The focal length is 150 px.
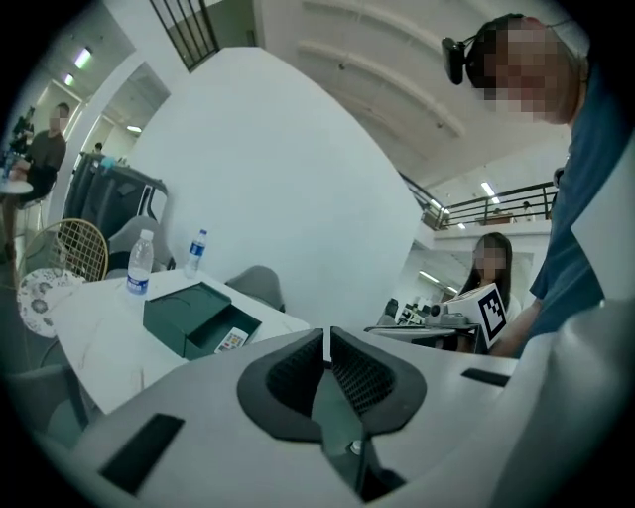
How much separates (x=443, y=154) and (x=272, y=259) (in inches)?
240.18

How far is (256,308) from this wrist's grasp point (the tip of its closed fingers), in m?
0.67

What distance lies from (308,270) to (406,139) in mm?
5746

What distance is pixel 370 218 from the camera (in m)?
1.42

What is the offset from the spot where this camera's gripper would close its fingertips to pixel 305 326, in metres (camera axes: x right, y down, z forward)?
(-0.092, 0.309, 0.585)

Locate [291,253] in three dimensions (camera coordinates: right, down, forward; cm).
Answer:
(-27.7, -0.1, 133.2)

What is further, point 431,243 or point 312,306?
point 431,243

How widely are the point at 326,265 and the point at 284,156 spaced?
112.9 centimetres

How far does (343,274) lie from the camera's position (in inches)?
55.68

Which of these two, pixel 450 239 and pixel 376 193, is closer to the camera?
pixel 376 193

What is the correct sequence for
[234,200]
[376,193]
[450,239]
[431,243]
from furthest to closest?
[431,243] → [450,239] → [376,193] → [234,200]

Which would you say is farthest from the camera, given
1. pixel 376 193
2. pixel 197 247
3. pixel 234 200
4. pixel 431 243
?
pixel 431 243

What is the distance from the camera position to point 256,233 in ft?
4.20

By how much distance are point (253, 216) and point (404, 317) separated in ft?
19.45

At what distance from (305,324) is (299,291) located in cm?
65.5

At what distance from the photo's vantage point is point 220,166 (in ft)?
3.91

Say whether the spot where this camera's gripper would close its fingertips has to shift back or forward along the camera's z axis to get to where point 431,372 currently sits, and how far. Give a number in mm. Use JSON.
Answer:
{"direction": "back", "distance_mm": 66}

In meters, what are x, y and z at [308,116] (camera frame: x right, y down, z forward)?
(-0.150, -1.470, 1.275)

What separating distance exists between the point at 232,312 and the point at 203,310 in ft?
0.41

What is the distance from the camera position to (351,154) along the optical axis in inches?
53.57

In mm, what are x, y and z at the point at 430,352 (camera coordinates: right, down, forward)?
(54, 50, 57)

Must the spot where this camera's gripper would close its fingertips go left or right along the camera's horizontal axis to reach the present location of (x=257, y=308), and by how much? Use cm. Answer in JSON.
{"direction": "left", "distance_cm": 31.6}

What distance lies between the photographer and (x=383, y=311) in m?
1.51

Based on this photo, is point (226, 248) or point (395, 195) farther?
point (395, 195)

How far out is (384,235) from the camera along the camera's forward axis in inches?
57.35

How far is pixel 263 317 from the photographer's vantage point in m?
0.61

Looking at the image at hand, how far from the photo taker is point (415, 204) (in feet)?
4.93
